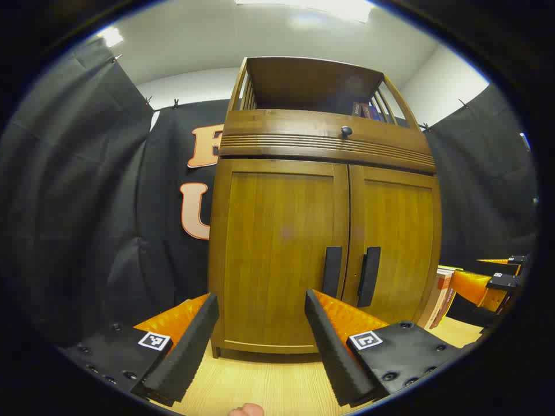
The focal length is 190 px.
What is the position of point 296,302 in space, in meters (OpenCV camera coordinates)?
(0.045, 0.230, 0.350)

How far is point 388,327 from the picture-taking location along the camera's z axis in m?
0.06

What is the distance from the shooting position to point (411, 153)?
1.251ft

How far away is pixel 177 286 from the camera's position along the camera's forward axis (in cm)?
85.6

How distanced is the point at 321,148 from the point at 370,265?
29.5 cm

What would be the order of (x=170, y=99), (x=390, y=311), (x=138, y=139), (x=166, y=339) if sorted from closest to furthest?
(x=166, y=339)
(x=390, y=311)
(x=138, y=139)
(x=170, y=99)

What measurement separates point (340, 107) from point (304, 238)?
2.669 ft

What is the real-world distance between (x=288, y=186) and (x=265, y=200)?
57 millimetres

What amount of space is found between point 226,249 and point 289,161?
0.812ft

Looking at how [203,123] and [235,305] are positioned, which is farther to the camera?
[203,123]

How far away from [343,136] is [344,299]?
0.42 m

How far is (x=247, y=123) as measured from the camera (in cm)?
40.2

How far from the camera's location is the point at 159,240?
34.07 inches

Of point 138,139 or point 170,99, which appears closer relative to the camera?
point 138,139

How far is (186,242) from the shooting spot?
87.6cm

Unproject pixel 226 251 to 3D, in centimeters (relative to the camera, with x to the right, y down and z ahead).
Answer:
(-10.3, 10.1, 36.0)

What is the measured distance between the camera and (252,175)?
38.0 centimetres

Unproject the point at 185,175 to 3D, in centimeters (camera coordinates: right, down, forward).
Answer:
(-48.9, -19.9, 88.7)

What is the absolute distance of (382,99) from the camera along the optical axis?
546 millimetres

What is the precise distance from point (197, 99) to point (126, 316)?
5.233 ft

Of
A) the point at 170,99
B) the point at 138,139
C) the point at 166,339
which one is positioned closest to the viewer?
the point at 166,339

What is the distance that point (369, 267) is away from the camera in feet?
1.01

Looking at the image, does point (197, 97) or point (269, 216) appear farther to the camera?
point (197, 97)
